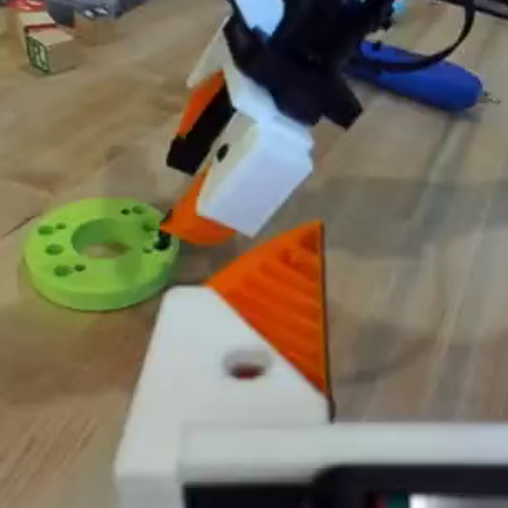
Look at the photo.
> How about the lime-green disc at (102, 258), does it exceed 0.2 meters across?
No
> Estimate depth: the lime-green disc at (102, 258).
38.1 centimeters
